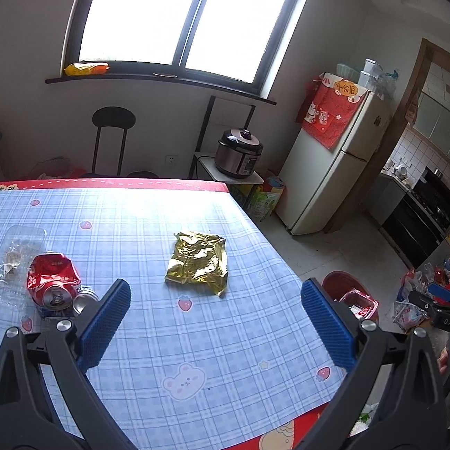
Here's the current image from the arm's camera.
Query: How wide do my fingers need to spread to hold the crumpled gold foil wrapper?
Result: roughly 11.1 cm
Query: Does the blue checked tablecloth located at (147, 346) or the crumpled gold foil wrapper sit farther from the camera?
Result: the crumpled gold foil wrapper
